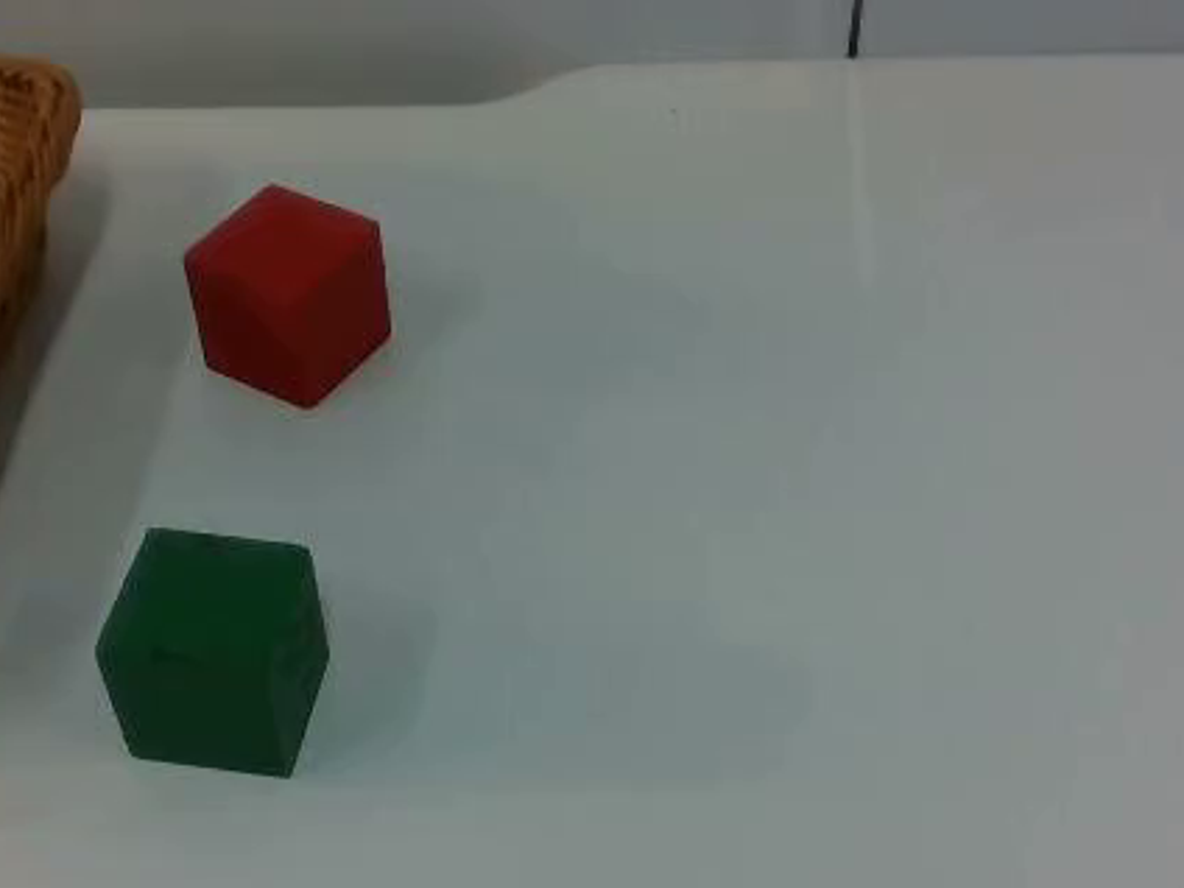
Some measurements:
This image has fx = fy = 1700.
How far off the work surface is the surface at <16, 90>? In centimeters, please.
6 cm
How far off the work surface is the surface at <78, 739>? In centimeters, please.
0 cm
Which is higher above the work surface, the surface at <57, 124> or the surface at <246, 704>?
the surface at <57, 124>
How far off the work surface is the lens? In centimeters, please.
39 cm
